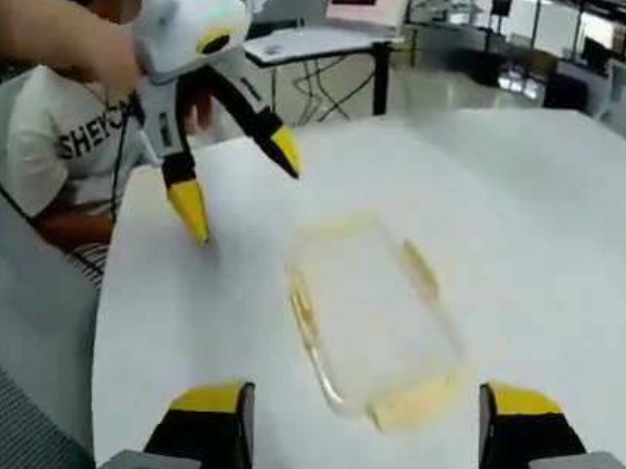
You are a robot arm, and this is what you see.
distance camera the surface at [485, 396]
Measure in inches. Maybe 3.4 inches.
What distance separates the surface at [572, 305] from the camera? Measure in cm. Roughly 23.1 centimetres.
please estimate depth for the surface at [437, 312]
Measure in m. 0.246 metres from the camera.
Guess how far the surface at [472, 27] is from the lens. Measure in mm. It's about 3832 millimetres away.
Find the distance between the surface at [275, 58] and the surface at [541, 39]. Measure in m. Somewhere around 5.279 metres.
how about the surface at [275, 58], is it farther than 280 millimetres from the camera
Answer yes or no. Yes.
